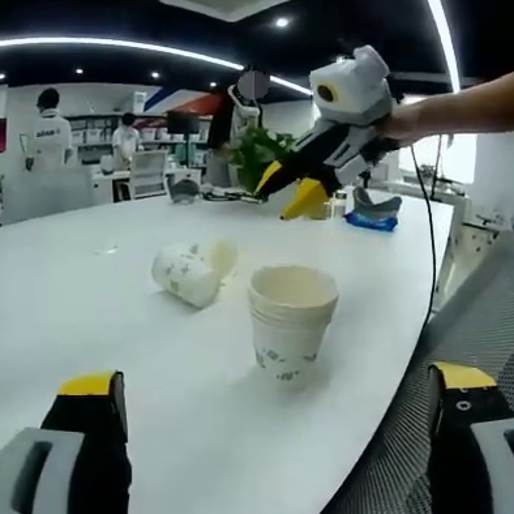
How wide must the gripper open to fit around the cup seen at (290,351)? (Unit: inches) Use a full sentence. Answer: The true width of the cup seen at (290,351) is 2.3 in.
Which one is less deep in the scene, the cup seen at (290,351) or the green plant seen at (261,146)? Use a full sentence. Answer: Of the cup seen at (290,351) and the green plant seen at (261,146), the lower depth value goes to the cup.
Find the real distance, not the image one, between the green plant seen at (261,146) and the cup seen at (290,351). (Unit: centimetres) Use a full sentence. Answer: The distance of the green plant seen at (261,146) from the cup seen at (290,351) is about 75.1 cm.
